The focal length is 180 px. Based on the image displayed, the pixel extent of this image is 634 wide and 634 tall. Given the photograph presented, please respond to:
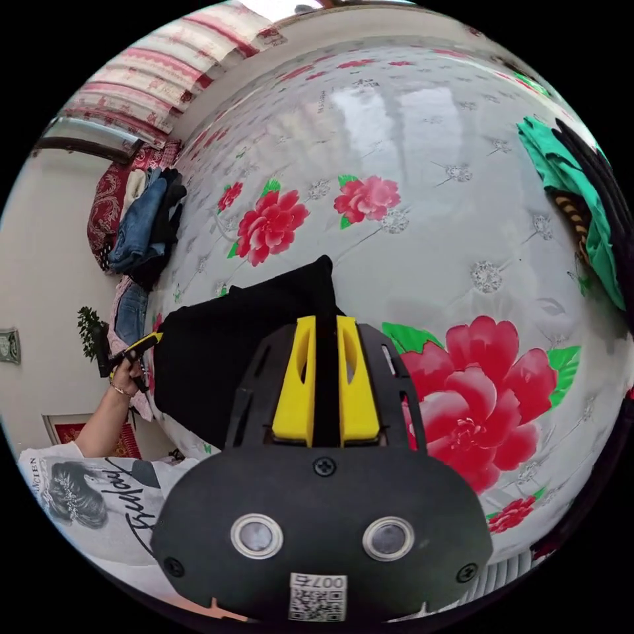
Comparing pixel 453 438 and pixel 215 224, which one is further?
pixel 215 224

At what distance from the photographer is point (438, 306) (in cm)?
16.5

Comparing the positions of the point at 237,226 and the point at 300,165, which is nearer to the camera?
the point at 300,165

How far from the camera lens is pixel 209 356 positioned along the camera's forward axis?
0.307 m

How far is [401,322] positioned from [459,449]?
159 millimetres

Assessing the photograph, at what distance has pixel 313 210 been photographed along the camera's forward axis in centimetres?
24.2

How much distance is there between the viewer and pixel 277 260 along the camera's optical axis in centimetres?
26.4

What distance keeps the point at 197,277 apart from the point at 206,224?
148 millimetres

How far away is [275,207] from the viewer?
278 millimetres

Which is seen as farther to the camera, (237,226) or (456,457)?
(237,226)

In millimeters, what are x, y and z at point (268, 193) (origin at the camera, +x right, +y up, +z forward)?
(-94, 244, 291)

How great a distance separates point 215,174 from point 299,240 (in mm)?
517

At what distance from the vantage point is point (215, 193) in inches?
15.75

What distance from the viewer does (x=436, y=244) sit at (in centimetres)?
16.8

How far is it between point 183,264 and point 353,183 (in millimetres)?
494

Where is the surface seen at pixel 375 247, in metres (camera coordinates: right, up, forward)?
(0.067, 0.089, 0.200)

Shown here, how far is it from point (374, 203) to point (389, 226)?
0.043m

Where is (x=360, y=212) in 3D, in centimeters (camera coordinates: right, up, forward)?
(5.4, 14.4, 21.0)

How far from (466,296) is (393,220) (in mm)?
120

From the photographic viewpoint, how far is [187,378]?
1.118 ft

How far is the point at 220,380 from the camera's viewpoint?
29.2 centimetres

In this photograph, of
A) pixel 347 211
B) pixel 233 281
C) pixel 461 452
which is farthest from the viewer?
pixel 233 281

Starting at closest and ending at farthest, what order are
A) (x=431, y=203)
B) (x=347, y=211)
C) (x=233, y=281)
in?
(x=431, y=203) < (x=347, y=211) < (x=233, y=281)
